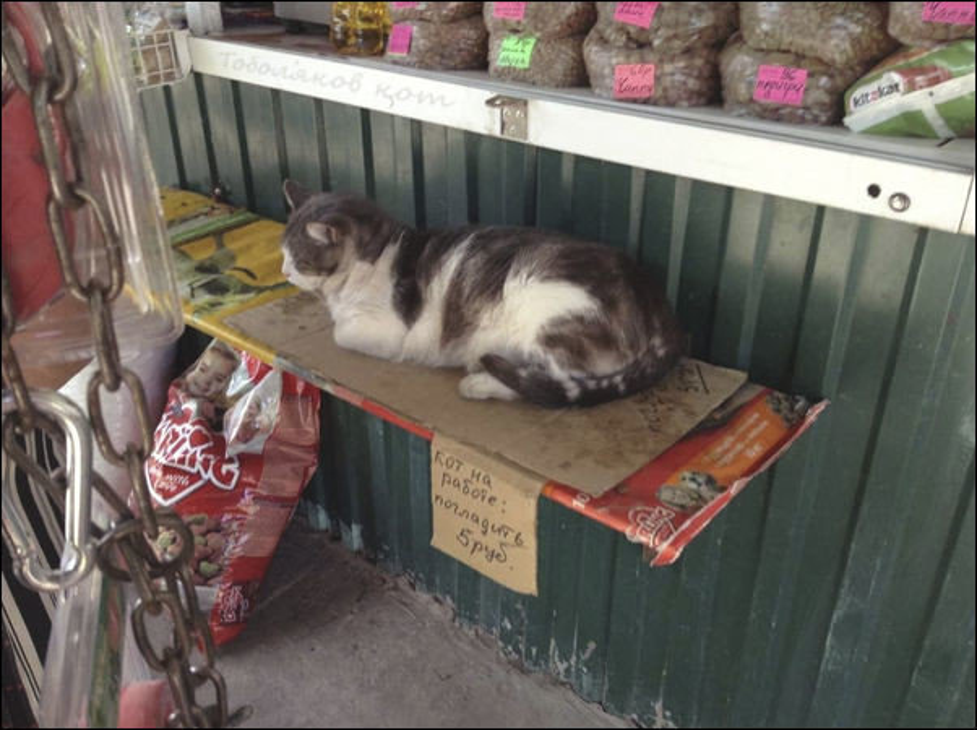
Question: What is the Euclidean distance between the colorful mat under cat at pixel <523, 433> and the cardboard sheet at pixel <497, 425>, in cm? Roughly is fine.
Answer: 4 centimeters.

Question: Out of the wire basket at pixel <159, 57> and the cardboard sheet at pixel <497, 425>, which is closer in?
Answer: The cardboard sheet.

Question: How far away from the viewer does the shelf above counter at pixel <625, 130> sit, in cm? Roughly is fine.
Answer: 156 centimeters.

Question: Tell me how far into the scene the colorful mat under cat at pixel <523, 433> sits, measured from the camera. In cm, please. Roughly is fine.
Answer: 158 centimeters.

